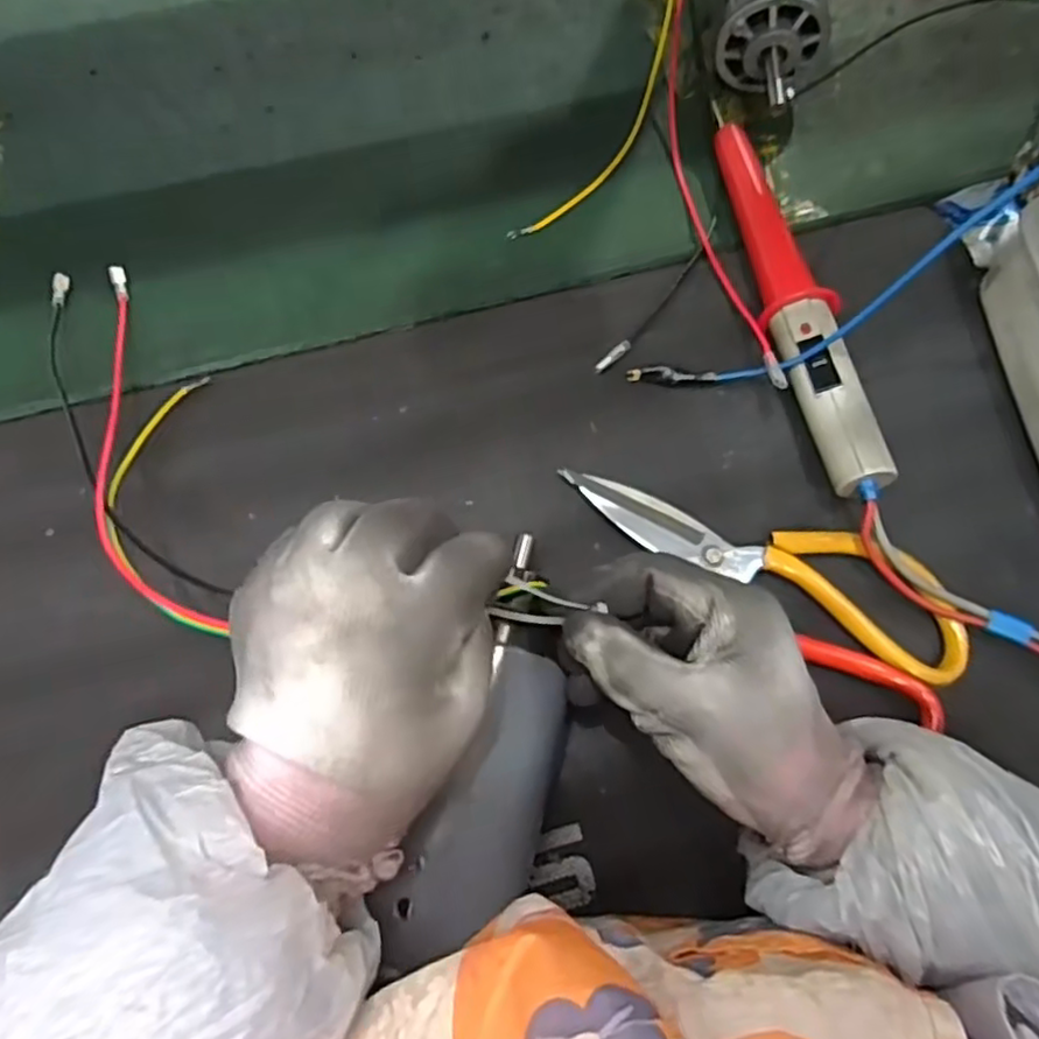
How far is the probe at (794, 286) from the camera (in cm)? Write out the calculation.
Endpoints: (721, 124), (880, 486)
Physical span ≈ 22.5 cm
Apparent span = √((880 − 721)² + (486 − 124)²) = 395 px
Focal length ≈ 740 px
Distance = focal length × physical span ÷ apparent span = 740 × 22.5 ÷ 395 = 42.2 cm
